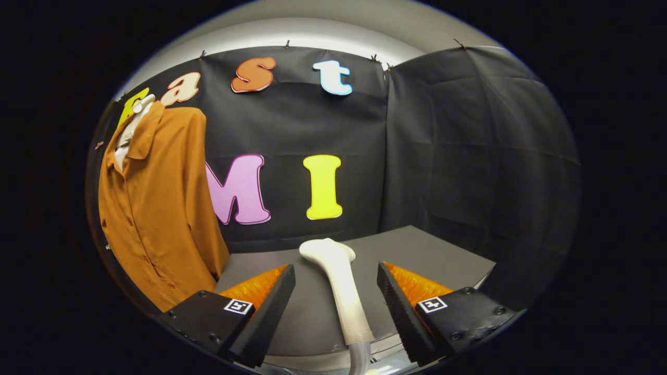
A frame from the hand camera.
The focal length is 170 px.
Find the distance between the desk seen at <427, 250> and the camera. Report lengths in cm.
31.9 centimetres
What is the depth value of the booth wall seen at <468, 156>? Report lengths in cm.
55.7 centimetres
Is the spot at <384, 115> less than 40 centimetres away from where the picture was taken?
no
What's the distance to the spot at <353, 290> from the camera position? Report lengths in cm.
19.3 centimetres
How much distance separates the camera from the spot at <332, 256>? Report lengths in cm.
26.2 centimetres
